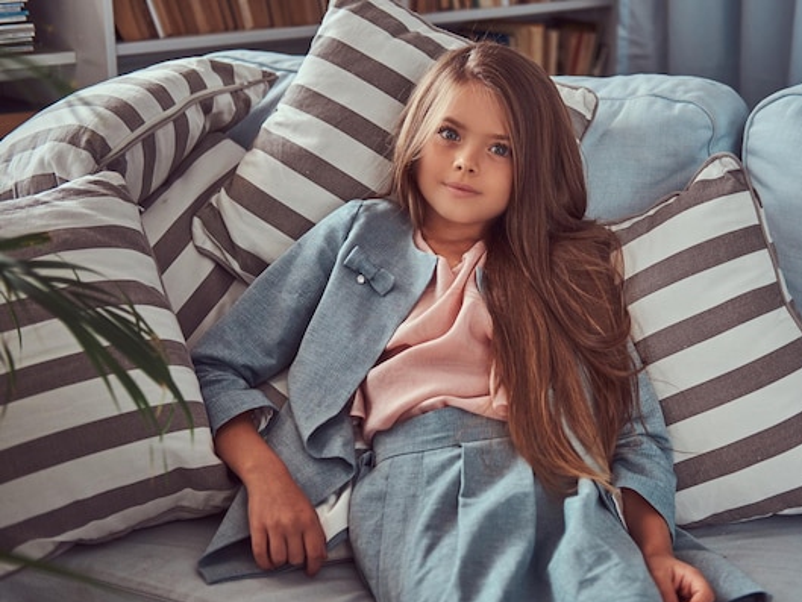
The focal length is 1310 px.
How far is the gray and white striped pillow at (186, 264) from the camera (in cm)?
165.6
